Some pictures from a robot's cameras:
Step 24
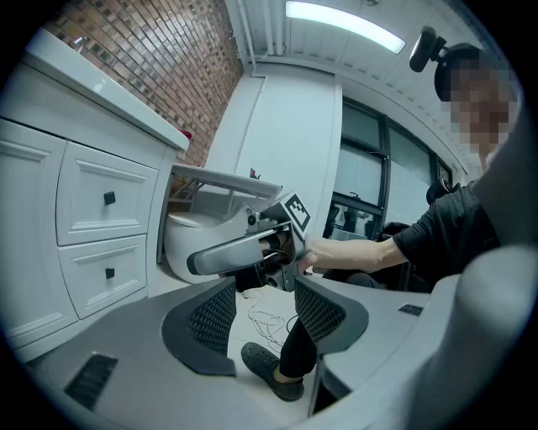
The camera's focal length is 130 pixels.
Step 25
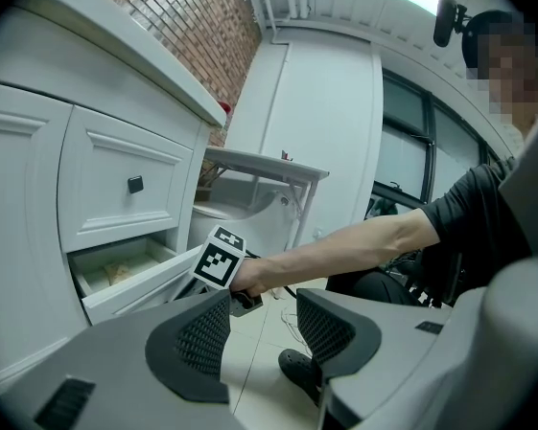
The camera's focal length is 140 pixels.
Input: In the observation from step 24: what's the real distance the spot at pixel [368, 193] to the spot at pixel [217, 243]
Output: 1.990 meters
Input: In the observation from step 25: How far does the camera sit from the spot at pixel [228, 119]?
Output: 1.155 meters
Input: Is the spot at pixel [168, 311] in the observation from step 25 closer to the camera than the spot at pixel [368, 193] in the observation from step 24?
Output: yes
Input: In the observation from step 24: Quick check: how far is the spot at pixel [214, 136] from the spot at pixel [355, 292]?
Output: 1.607 meters
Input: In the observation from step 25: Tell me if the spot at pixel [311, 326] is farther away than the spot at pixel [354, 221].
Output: no
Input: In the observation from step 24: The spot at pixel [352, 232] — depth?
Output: 1.550 meters
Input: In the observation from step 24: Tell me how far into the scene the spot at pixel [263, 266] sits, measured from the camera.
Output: 0.171 meters
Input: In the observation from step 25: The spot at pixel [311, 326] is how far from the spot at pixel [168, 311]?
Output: 0.095 meters
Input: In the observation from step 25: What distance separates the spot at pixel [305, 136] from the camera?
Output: 1.121 meters
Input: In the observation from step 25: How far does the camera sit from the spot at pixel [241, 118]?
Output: 1.186 meters
